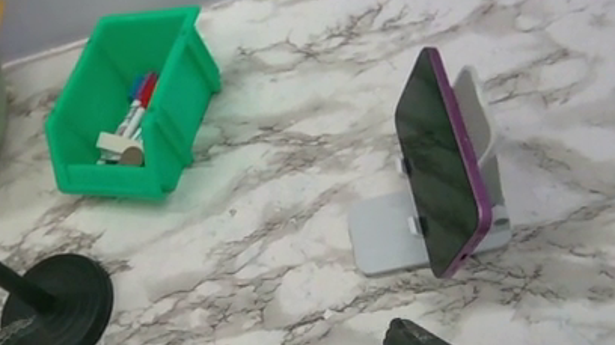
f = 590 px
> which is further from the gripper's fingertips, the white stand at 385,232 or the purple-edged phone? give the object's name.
white stand
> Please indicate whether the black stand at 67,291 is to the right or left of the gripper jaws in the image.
left
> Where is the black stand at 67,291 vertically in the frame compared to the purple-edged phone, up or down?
down
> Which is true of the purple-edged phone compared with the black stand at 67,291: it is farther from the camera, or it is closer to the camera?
closer
